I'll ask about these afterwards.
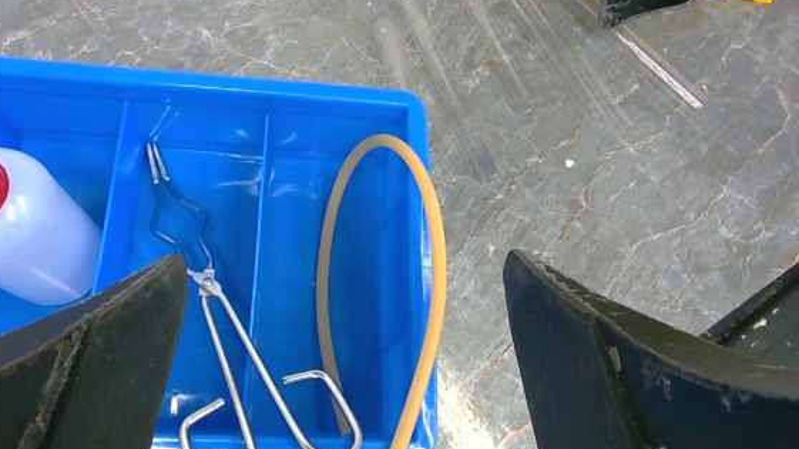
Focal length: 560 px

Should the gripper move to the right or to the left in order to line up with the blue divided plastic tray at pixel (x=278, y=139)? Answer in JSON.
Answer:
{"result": "left"}
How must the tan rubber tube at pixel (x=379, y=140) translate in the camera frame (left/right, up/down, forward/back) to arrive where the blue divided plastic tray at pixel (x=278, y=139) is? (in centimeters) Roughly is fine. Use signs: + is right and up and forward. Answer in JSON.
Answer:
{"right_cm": -6, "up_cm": 0, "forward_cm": 3}
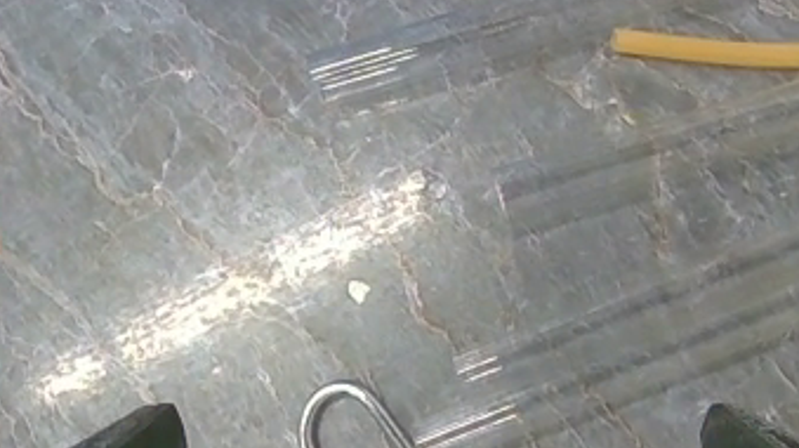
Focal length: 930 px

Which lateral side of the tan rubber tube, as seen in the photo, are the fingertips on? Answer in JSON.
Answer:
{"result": "left"}
